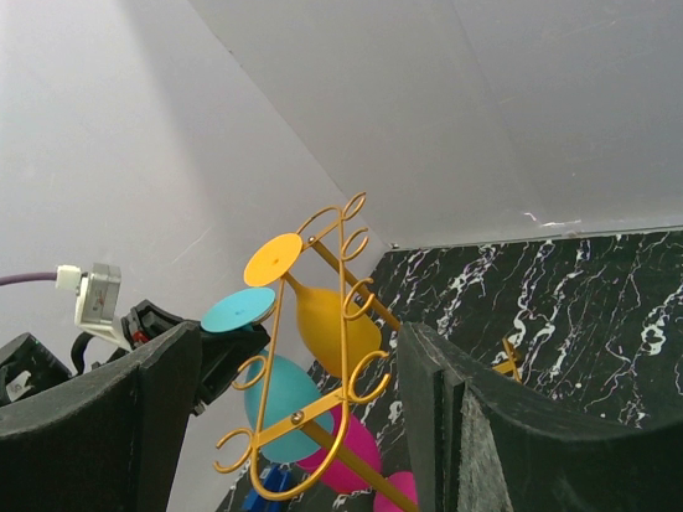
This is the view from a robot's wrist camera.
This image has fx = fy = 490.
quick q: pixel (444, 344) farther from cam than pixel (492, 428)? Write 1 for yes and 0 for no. 1
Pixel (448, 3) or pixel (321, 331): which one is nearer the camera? pixel (321, 331)
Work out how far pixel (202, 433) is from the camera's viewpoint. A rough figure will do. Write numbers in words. thirty-three inches
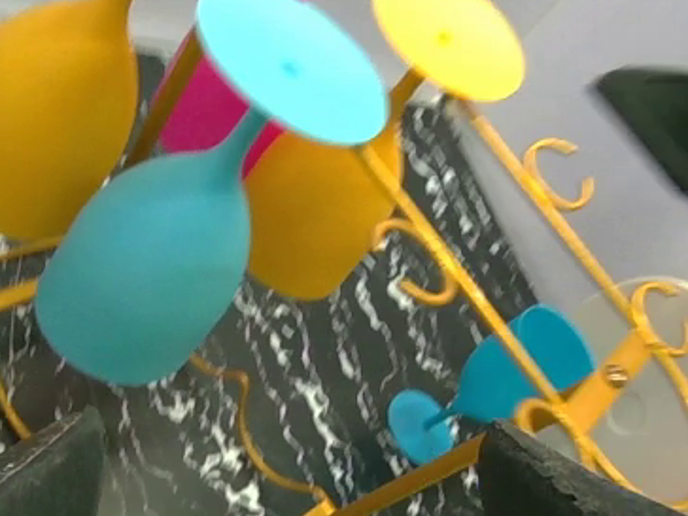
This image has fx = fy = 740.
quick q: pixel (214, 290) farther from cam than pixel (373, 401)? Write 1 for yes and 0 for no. 0
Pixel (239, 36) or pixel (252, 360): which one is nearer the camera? pixel (239, 36)
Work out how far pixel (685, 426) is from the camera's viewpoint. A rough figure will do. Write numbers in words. twenty-four inches
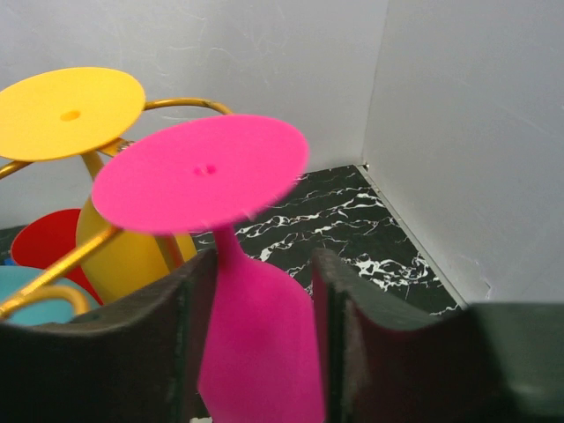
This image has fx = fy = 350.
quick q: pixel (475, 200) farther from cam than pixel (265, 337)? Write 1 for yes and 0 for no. 1
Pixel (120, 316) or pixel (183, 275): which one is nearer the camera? pixel (120, 316)
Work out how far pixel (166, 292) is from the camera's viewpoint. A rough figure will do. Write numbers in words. four inches
